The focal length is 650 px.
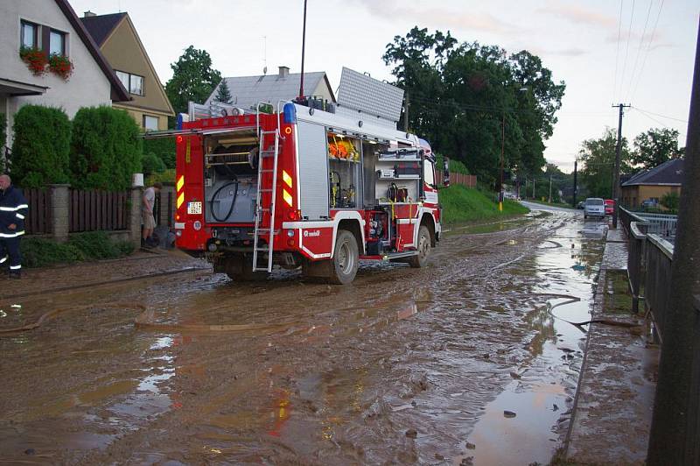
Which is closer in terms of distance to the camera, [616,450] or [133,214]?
[616,450]

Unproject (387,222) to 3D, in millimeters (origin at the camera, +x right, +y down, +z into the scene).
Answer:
(804, -237, 14031)

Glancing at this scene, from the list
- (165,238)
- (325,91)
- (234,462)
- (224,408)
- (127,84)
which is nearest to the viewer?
(234,462)

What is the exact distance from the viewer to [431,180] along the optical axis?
16172 mm

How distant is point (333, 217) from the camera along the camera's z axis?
11.9 meters

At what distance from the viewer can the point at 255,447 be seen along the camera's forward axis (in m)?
4.55

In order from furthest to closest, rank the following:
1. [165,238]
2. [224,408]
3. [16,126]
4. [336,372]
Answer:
[165,238] → [16,126] → [336,372] → [224,408]

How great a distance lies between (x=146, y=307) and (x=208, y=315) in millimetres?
1082

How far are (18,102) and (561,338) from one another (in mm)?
20254

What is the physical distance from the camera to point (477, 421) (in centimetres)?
525

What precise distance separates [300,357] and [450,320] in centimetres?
296

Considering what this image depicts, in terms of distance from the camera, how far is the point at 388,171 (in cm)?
1424

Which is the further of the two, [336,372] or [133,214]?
[133,214]

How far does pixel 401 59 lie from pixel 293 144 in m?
58.6

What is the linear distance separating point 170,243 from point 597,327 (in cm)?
1241

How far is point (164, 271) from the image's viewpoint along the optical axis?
14023mm

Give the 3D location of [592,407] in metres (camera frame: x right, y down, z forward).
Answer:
(1.99, 1.43, 5.31)

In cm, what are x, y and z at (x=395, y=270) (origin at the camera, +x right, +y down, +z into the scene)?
(108, 88, 1530)

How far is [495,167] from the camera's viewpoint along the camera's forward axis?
64.9m

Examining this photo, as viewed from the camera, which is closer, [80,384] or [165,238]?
[80,384]

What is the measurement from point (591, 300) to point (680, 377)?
7.78m

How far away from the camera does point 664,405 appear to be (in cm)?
373

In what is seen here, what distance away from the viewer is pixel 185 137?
469 inches
